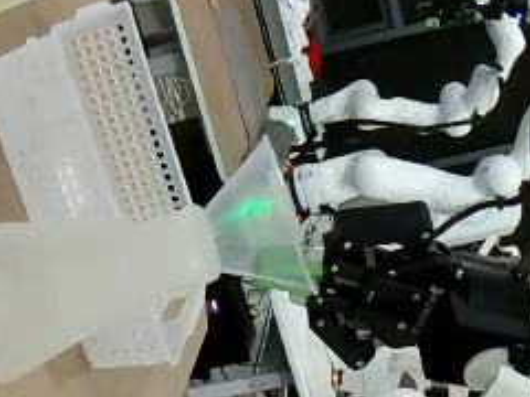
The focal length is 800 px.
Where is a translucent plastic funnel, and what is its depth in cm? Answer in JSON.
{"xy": [250, 212], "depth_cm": 45.2}
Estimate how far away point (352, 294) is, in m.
0.51
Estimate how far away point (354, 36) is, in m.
4.55
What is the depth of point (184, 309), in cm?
71.3
